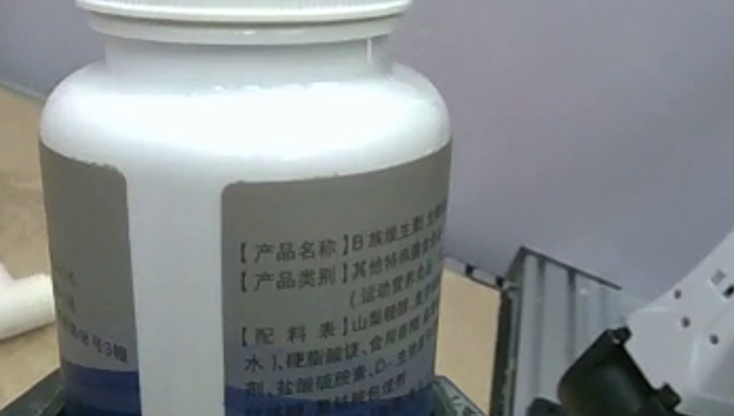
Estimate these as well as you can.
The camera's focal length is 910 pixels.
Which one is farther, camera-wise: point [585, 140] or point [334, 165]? point [585, 140]
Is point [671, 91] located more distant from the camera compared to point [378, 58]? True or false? True
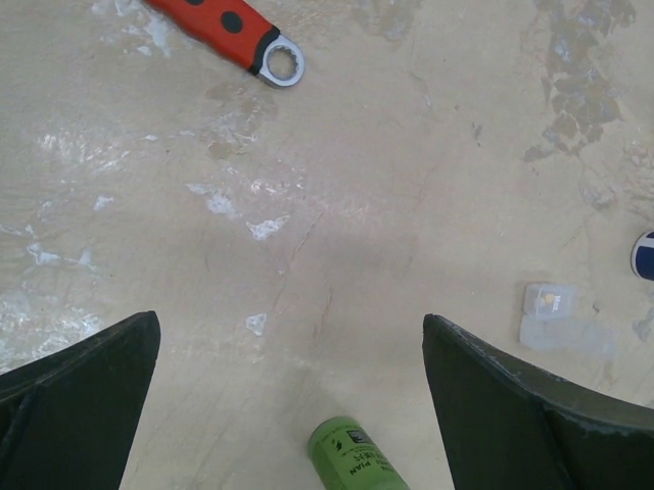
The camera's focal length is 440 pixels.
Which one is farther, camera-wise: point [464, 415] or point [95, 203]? point [95, 203]
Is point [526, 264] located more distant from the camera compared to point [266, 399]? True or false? True
